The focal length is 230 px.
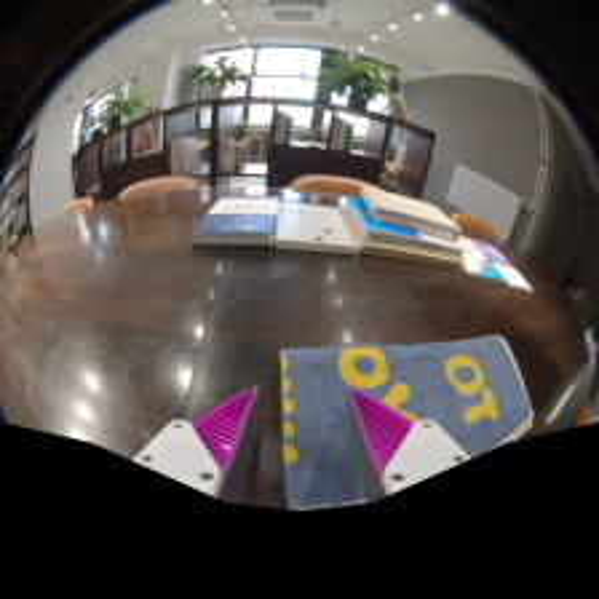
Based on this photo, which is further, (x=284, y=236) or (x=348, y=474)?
(x=284, y=236)

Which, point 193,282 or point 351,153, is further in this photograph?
point 351,153

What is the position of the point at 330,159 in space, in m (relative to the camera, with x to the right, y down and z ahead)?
(0.192, -0.890, 1.295)

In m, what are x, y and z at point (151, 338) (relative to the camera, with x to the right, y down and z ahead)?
(-0.180, 0.048, 0.239)

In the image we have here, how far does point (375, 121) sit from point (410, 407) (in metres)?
1.84

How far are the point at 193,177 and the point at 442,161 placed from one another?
3.92 metres

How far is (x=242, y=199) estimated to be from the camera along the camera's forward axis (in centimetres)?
51.9

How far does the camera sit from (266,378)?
22.6 cm

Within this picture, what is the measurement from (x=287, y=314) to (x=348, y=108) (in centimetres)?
151.4

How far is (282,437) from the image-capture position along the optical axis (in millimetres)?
181

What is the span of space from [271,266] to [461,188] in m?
3.68

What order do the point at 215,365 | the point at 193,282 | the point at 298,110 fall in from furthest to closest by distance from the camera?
the point at 298,110
the point at 193,282
the point at 215,365

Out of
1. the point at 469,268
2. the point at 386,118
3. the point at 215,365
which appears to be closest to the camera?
the point at 215,365

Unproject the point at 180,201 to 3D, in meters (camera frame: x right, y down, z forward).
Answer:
(-0.355, -0.287, 0.586)

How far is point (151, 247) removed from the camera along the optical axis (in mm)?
388

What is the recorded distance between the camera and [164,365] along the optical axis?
0.712 feet

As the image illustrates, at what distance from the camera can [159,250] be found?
38.3cm

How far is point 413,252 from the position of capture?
0.43 m

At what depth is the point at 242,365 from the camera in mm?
234

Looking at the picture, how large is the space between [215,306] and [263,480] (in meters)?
0.22

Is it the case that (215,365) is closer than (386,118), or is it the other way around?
(215,365)

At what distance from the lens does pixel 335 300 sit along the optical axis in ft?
1.06

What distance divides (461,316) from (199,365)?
39.7 centimetres
